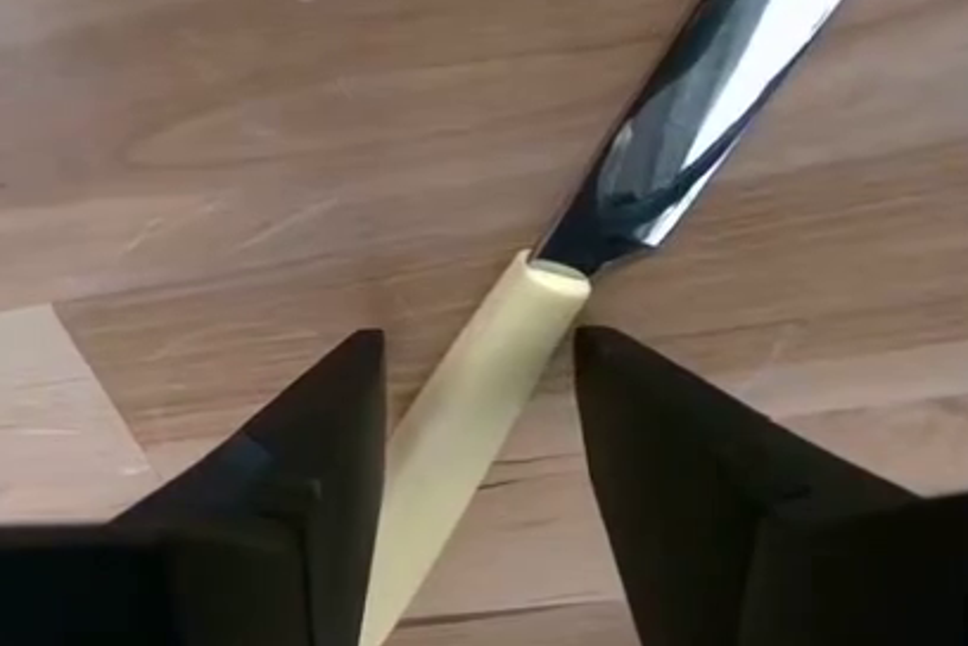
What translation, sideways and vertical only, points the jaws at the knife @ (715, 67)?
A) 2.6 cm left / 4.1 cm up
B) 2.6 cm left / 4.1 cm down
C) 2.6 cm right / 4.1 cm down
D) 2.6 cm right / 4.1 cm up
D
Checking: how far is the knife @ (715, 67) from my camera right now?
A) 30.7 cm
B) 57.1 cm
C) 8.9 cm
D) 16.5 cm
C
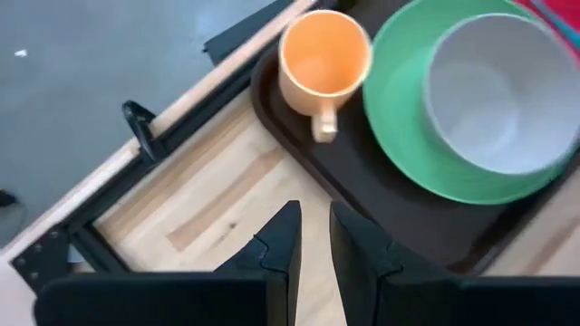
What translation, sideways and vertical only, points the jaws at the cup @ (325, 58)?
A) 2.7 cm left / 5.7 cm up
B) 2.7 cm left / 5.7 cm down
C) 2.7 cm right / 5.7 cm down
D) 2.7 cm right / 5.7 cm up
D
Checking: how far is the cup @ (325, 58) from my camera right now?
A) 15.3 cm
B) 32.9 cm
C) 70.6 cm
B
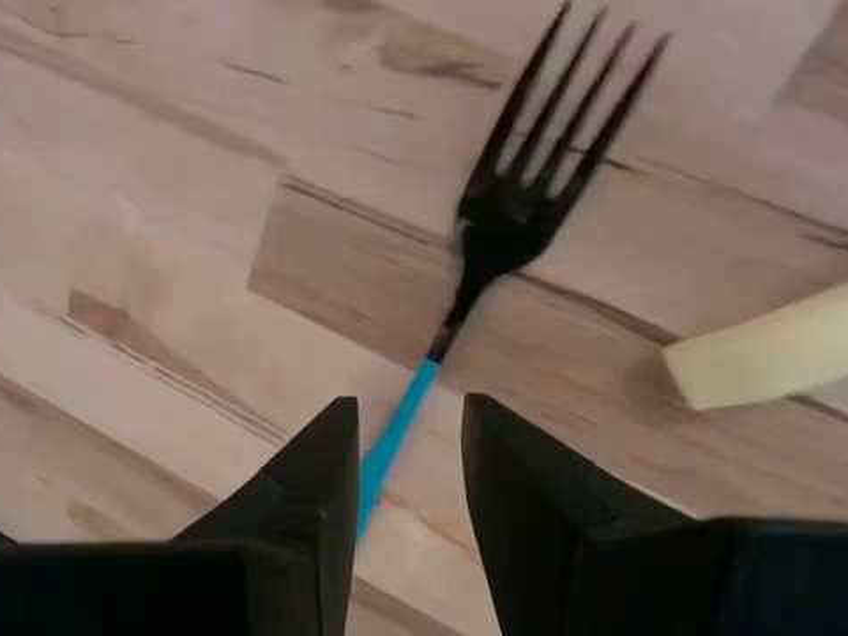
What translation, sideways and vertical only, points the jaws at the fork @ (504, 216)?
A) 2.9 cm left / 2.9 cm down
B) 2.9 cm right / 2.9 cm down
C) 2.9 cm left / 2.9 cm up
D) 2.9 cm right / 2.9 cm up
D
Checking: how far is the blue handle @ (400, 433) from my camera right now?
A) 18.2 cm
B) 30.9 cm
A
